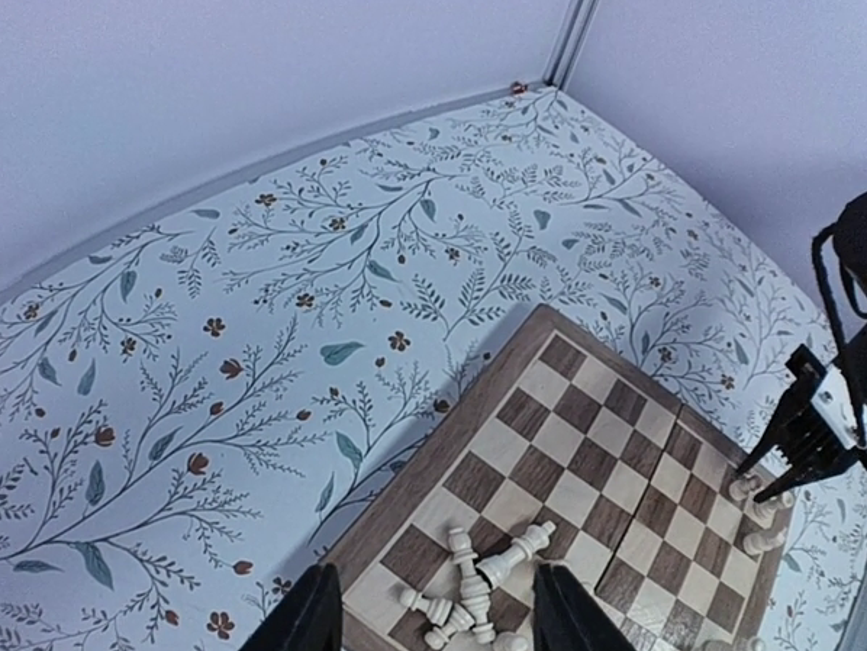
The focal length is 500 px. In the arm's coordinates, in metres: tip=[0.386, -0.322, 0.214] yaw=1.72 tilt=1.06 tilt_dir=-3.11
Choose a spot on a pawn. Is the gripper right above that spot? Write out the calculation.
Pawn: at (435, 609)
Where the gripper would land: (371, 618)
Error right in the picture ≈ 0.032 m
Error up in the picture ≈ 0.005 m
Picture right, in the arm's axes = (cos(yaw), sin(yaw)) = (cos(1.72), sin(1.72)) = (-0.149, 0.989)
Picture up, in the arm's axes = (-sin(yaw), cos(yaw)) = (-0.989, -0.149)
Move = error right × picture right + error up × picture up = 0.032 × (-0.149, 0.989) + 0.005 × (-0.989, -0.149) = (-0.010, 0.031) m
Goal = tip + move = (0.386, -0.322) + (-0.010, 0.031) = (0.376, -0.291) m
Distance to move = √((-0.010)² + 0.031²) = 0.033 m
Lined up (within 0.02 m)? 0.033 ≥ 0.02, so no
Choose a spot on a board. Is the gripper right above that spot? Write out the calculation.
Board: at (564, 435)
Where the gripper would land: (371, 618)
Error right in the picture ≈ 0.125 m
Error up in the picture ≈ 0.121 m
Picture right, in the arm's axes = (cos(yaw), sin(yaw)) = (cos(1.72), sin(1.72)) = (-0.149, 0.989)
Picture up, in the arm's axes = (-sin(yaw), cos(yaw)) = (-0.989, -0.149)
Move = error right × picture right + error up × picture up = 0.125 × (-0.149, 0.989) + 0.121 × (-0.989, -0.149) = (-0.138, 0.106) m
Goal = tip + move = (0.386, -0.322) + (-0.138, 0.106) = (0.248, -0.216) m
Distance to move = √((-0.138)² + 0.106²) = 0.174 m
Lined up (within 0.02 m)? 0.174 ≥ 0.02, so no
